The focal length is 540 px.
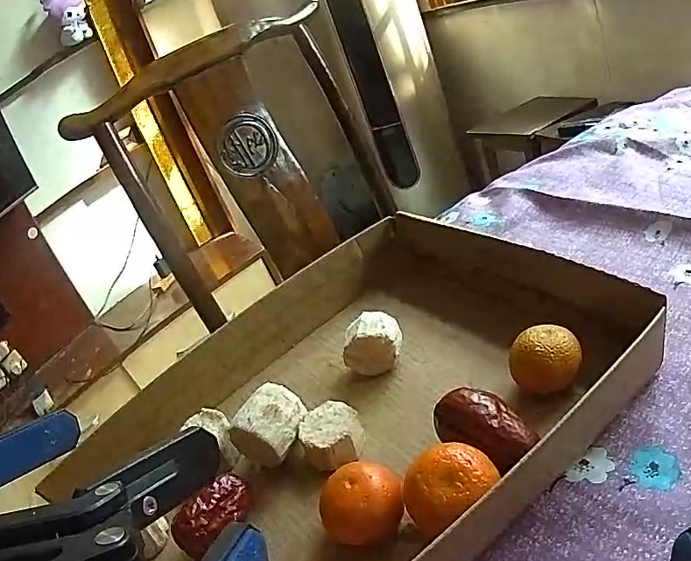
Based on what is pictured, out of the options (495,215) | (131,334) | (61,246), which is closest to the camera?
(495,215)

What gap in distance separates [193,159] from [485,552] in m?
1.97

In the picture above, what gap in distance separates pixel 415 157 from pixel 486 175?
1.130 ft

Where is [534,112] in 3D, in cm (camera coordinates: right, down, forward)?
(56.9, -55.4, 158.4)

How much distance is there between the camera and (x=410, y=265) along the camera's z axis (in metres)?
0.35

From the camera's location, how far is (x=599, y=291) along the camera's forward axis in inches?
9.11

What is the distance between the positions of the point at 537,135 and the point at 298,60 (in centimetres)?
104.0

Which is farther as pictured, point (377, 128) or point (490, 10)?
point (377, 128)

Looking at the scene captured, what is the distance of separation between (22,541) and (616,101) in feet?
5.70

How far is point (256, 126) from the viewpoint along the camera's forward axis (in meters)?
0.83

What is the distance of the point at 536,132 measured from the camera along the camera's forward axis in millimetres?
1403

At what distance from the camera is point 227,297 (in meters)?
1.74

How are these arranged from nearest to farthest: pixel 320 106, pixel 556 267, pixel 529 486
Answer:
1. pixel 529 486
2. pixel 556 267
3. pixel 320 106

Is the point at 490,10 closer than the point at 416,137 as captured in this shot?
Yes

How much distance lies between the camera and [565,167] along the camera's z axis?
426 mm

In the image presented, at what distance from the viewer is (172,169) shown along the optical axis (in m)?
1.95

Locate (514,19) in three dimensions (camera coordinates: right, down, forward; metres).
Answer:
(0.513, -0.914, 1.622)

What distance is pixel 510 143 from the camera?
1.49 metres

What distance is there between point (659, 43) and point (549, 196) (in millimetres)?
1241

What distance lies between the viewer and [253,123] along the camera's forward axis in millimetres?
828

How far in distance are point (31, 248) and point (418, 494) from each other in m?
2.01

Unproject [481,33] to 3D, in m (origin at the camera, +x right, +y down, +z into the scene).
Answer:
(0.438, -0.918, 1.778)

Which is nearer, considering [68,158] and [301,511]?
[301,511]
